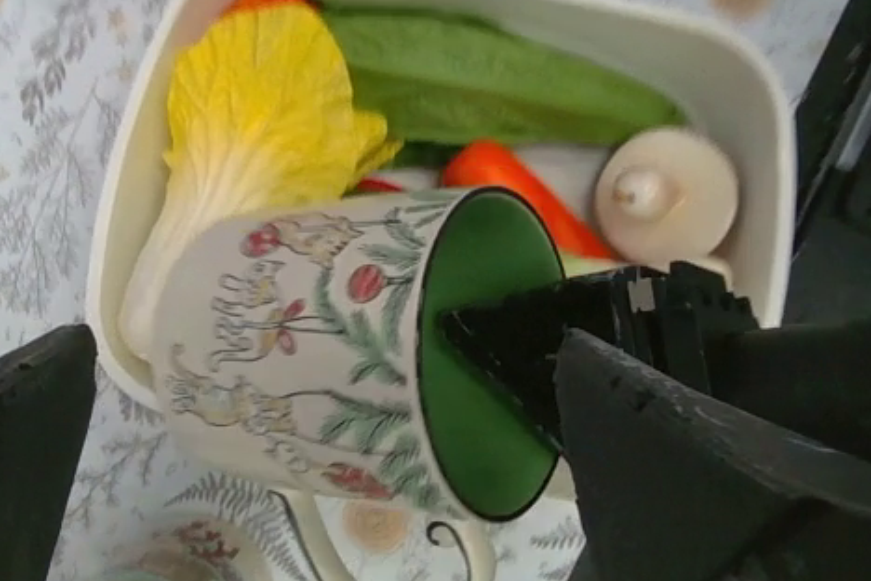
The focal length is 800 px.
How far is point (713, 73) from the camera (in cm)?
44.6
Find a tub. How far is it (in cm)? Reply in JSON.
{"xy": [730, 79], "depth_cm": 44.0}
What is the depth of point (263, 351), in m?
0.24
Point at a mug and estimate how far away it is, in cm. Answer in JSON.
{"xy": [321, 323], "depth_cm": 22.5}
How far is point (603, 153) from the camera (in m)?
0.50
